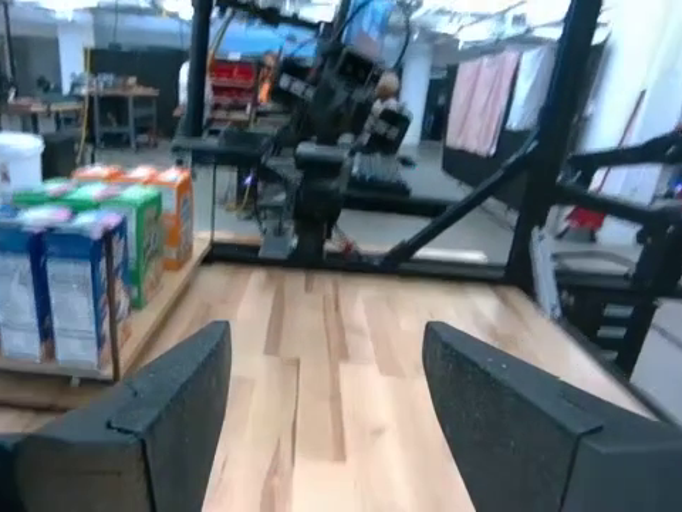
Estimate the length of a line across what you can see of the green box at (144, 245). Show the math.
Actual size: about 12.6 cm
Edge pixels: (127, 187), (158, 288)
Size in pixels = sqrt((158 - 127)^2 + (288 - 187)^2) = 106 px
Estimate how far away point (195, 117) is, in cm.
125.7
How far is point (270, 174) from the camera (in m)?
0.92
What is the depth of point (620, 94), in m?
3.48
